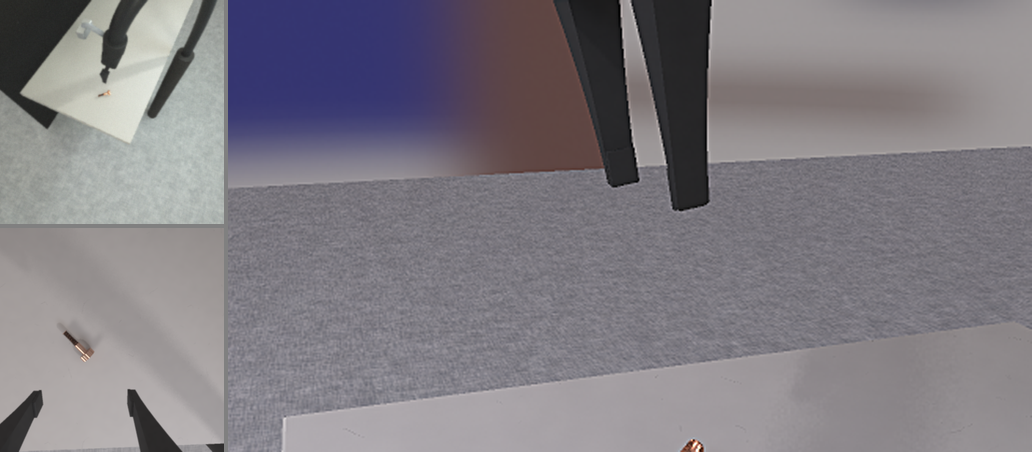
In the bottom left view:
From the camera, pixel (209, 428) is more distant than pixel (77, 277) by 0.069 meters.
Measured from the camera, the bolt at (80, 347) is 0.301 meters away.
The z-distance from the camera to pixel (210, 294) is 0.334 meters.
